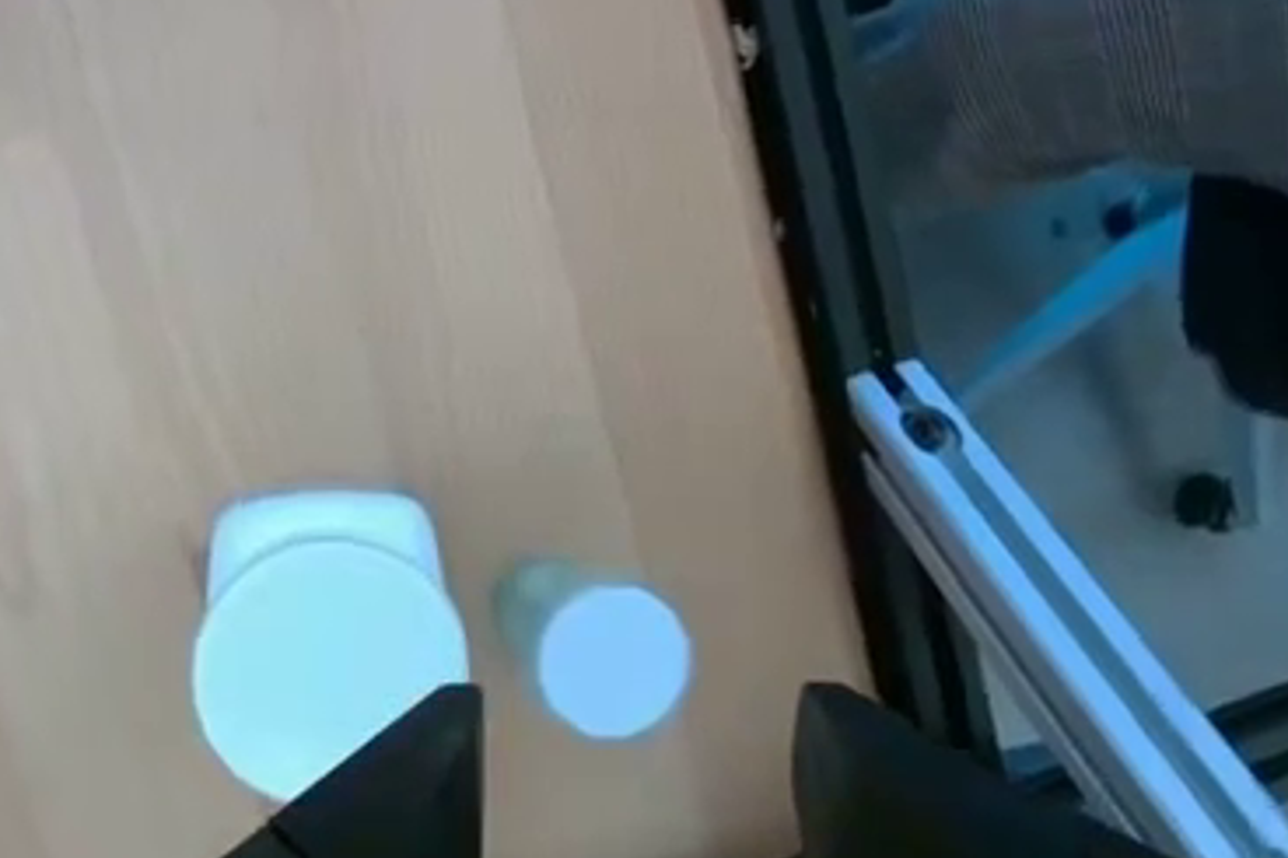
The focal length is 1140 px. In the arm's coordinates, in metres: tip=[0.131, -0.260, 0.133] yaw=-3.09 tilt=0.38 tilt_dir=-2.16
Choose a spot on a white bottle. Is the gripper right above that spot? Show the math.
White bottle: pixel (334, 642)
Going straight down, the gripper lands at: (430, 606)
Gap right in the picture ≈ -0.025 m
Gap up in the picture ≈ 0.004 m
Picture right, in the arm's axes = (cos(yaw), sin(yaw)) = (cos(-3.09), sin(-3.09)) = (-0.999, -0.052)
Picture up, in the arm's axes = (-sin(yaw), cos(yaw)) = (0.052, -0.999)
Move = gap right × picture right + gap up × picture up = -0.025 × (-0.999, -0.052) + 0.004 × (0.052, -0.999) = (0.025, -0.003) m
Goal = tip + move = (0.131, -0.260) + (0.025, -0.003) = (0.156, -0.263) m
Length of the move = √(0.025² + (-0.003)²) = 0.025 m
Lined up (within 0.02 m)? 0.025 ≥ 0.02, so no
